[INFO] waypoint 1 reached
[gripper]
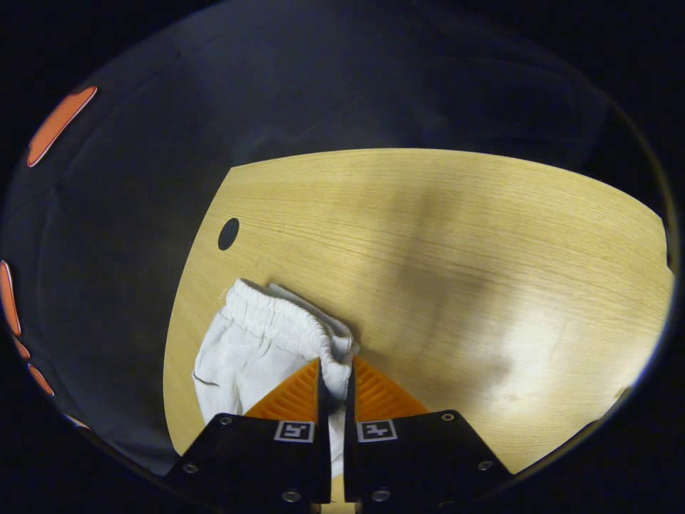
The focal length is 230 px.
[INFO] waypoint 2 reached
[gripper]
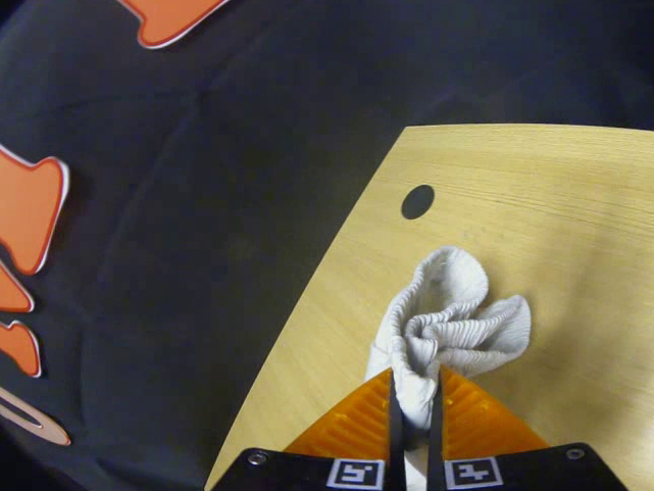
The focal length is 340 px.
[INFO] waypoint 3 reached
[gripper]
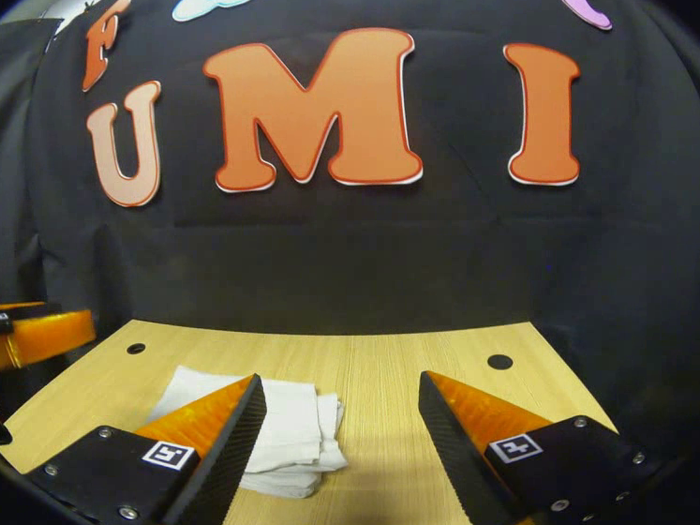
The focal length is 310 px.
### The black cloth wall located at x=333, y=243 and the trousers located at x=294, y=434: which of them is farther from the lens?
the black cloth wall

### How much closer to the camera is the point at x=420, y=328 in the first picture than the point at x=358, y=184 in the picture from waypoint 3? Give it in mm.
334 millimeters

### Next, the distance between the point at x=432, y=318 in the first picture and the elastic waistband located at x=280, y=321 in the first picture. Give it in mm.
about 115 millimeters

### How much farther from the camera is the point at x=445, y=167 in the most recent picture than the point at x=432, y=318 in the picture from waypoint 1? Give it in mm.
312 millimeters

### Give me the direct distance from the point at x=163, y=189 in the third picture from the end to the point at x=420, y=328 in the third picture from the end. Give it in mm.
about 458 millimeters

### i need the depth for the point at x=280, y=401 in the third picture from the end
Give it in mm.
about 77 millimeters

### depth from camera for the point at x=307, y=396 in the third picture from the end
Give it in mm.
about 82 millimeters

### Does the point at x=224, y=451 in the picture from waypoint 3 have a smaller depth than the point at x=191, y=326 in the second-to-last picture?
yes

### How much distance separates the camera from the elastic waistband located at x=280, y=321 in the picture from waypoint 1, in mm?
about 171 millimeters

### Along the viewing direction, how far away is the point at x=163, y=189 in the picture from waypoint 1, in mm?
about 305 millimeters

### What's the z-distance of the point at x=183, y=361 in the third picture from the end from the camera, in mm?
about 262 millimeters

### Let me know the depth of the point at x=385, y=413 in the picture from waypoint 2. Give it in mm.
about 100 millimeters

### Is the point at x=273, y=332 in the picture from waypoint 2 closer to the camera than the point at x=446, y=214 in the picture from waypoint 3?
no

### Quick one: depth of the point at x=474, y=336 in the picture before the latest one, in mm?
about 154 millimeters

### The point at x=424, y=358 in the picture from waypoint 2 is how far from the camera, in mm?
about 136 millimeters

